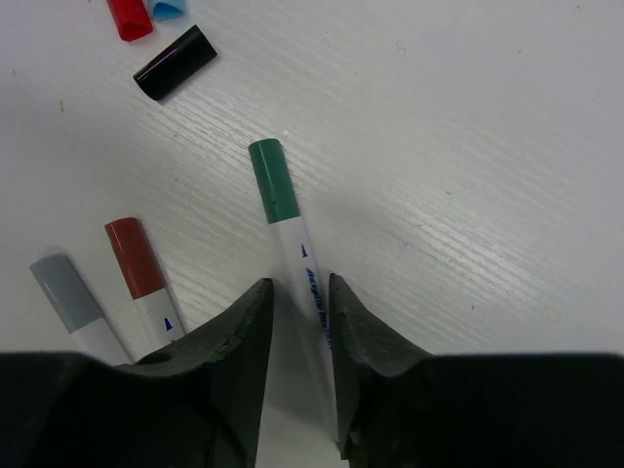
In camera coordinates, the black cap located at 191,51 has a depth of 138mm.
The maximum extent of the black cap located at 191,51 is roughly 30mm.
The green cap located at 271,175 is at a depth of 143mm.
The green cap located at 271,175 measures 12mm across.
